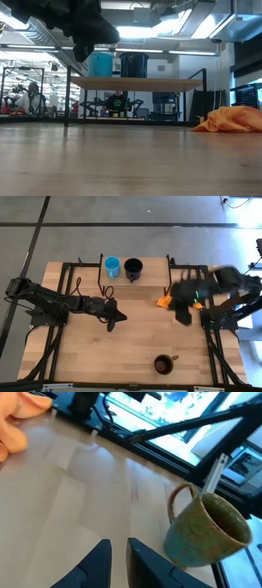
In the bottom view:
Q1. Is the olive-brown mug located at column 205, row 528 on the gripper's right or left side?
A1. Right.

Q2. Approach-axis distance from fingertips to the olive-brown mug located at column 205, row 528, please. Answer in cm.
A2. 18.5 centimeters.

